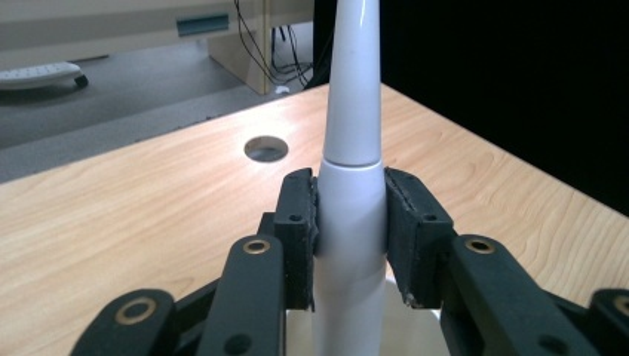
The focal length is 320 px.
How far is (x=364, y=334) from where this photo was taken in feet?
0.359

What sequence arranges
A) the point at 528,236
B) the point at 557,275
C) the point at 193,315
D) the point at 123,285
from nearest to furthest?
the point at 193,315
the point at 123,285
the point at 557,275
the point at 528,236

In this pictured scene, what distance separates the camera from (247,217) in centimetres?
28.6

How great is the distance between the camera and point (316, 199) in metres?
0.095

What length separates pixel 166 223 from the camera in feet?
0.896

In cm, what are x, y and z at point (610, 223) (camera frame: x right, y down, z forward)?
(30.5, 4.7, 32.7)

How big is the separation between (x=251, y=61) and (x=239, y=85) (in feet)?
0.452

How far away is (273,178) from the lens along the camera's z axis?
326mm

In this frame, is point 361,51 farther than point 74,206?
No

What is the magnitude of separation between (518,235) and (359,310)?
26.8 centimetres

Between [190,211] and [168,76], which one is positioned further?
[168,76]

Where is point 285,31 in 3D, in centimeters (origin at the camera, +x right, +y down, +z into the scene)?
(-17.7, -93.9, 206.5)

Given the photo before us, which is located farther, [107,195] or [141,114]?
[141,114]

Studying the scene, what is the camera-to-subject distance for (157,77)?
1615 millimetres

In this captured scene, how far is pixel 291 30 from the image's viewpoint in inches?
82.91

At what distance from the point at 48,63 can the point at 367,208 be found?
1280 mm

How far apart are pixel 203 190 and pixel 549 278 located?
1.033 feet

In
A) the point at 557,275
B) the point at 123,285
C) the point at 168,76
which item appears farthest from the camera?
the point at 168,76

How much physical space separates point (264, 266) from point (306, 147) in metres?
0.312

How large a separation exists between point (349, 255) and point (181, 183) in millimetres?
256

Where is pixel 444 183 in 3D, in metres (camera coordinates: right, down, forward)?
(0.142, 0.006, 0.348)

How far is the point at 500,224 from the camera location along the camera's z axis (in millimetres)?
310

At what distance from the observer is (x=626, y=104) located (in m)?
0.522
